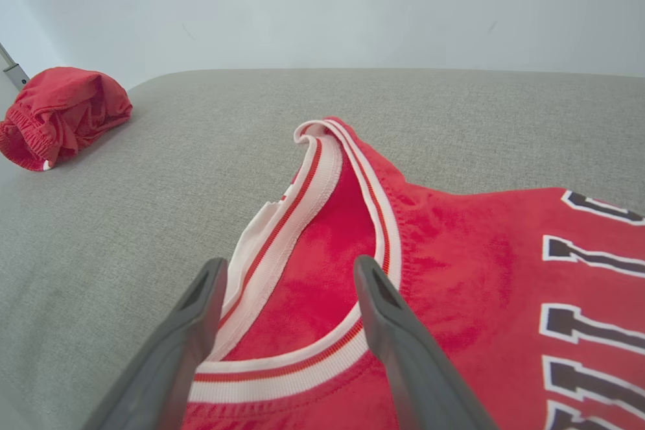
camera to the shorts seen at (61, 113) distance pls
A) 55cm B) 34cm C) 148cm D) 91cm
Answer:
B)
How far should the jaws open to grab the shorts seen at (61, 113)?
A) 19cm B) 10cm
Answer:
B)
